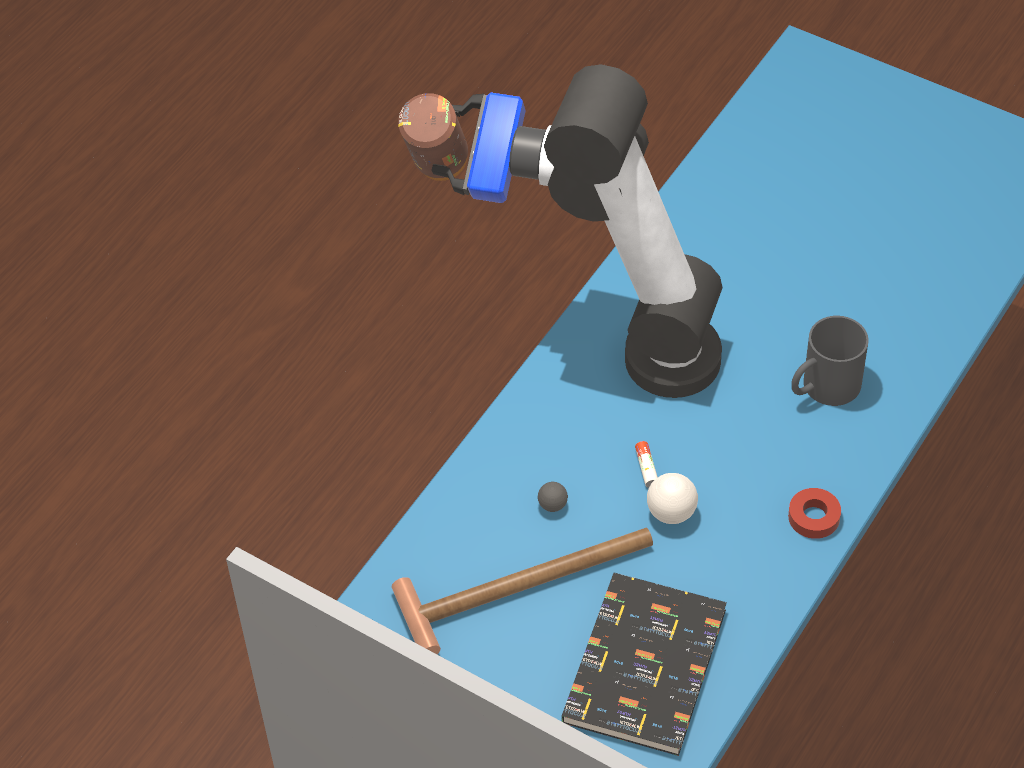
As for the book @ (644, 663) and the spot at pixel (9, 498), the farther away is the spot at pixel (9, 498).
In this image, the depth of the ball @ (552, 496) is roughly 296 cm.
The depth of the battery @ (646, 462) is 301 cm.
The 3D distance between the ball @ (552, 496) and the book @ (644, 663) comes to 27 cm.
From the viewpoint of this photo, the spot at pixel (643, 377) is 308 cm away.
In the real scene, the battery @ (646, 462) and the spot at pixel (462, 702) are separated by 60 cm, point to point.
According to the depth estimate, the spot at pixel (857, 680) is 375 cm from the camera.
